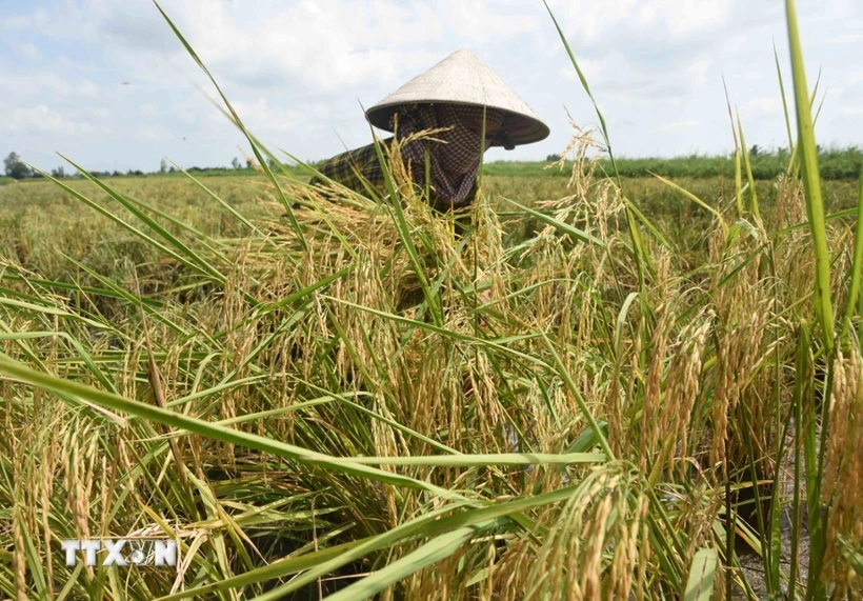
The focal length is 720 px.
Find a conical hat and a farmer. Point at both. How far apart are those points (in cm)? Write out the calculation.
Conical hat: pixel (464, 91), depth ≈ 168.9 cm
Farmer: pixel (448, 147), depth ≈ 179.6 cm
Difference in the image plane ≈ 11.7 cm
Depth difference = 179.6 - 168.9 = 10.7 cm
Straight-line distance = sqrt(difference in the image plane^2 + depth difference^2) = sqrt(11.7^2 + 10.7^2) = 15.9 cm
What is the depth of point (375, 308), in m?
0.83
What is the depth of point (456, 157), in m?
1.80
